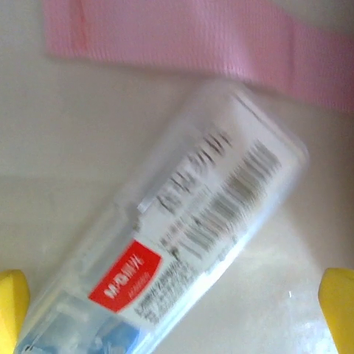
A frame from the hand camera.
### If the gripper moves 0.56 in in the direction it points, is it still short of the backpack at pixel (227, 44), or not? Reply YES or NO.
YES

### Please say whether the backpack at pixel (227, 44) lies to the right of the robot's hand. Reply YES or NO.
YES

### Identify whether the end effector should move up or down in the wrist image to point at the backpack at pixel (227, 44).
up

